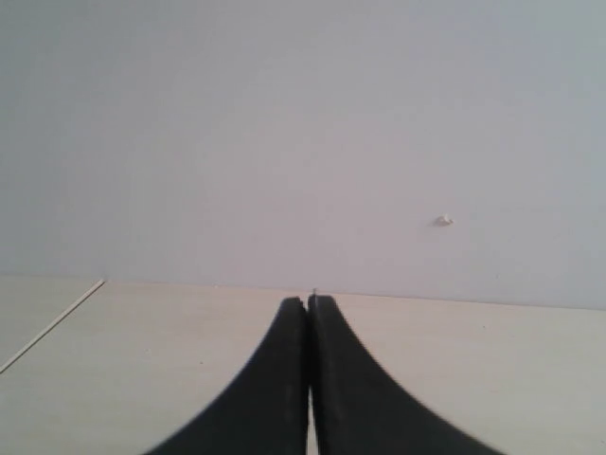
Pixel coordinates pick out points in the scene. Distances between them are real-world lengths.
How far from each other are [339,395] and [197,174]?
630 mm

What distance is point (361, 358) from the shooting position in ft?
0.28

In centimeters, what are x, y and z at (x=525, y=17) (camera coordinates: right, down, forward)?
(26.8, -22.6, 56.3)

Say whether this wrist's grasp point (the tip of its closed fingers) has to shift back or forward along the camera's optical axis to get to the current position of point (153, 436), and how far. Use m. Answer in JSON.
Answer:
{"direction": "forward", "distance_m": 0.312}

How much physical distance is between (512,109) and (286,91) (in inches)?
11.54

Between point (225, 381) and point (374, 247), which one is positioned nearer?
point (225, 381)

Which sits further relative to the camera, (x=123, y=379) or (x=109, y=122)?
(x=109, y=122)

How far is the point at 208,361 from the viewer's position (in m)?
0.55

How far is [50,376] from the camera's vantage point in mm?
517

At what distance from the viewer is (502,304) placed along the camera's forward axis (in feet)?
2.30

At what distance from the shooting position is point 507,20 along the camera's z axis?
0.57 metres

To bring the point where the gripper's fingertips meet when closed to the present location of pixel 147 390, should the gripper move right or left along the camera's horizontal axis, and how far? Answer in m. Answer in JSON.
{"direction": "left", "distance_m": 0.164}

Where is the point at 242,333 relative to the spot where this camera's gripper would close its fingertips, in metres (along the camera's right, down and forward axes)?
(-0.078, 0.134, 0.490)

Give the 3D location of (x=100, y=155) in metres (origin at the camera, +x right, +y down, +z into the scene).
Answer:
(-0.292, -0.074, 0.684)

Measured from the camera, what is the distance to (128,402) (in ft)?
1.56

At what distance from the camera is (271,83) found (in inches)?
24.46

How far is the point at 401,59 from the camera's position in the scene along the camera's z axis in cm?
59.4

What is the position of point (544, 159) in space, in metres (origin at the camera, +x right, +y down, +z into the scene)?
(0.322, -0.062, 0.621)

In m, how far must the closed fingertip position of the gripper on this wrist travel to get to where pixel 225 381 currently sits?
0.43

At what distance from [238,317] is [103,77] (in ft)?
1.24

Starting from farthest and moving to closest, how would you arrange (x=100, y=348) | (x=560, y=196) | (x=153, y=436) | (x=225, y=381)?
(x=560, y=196) → (x=100, y=348) → (x=225, y=381) → (x=153, y=436)

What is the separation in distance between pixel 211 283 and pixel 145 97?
29.9 cm

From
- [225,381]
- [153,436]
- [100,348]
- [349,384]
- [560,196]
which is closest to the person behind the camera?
[349,384]

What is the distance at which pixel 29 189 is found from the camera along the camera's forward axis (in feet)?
2.35

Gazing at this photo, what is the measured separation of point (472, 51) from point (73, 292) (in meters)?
0.66

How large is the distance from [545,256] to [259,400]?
69.4 centimetres

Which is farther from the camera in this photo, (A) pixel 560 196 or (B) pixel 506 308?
(B) pixel 506 308
